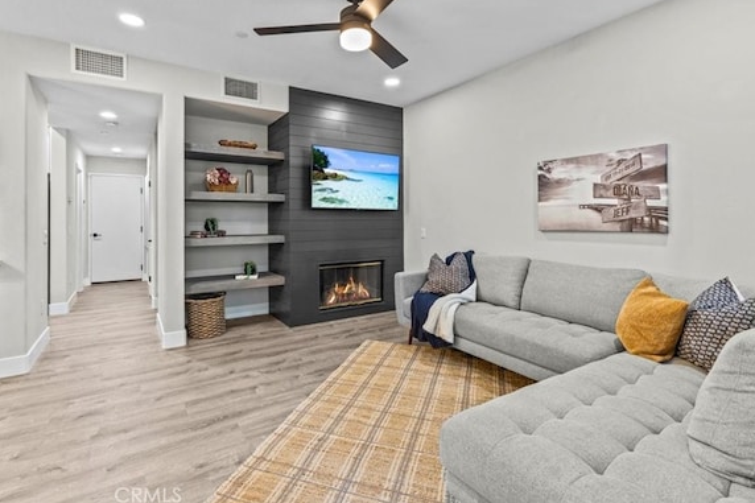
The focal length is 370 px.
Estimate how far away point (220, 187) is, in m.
4.215
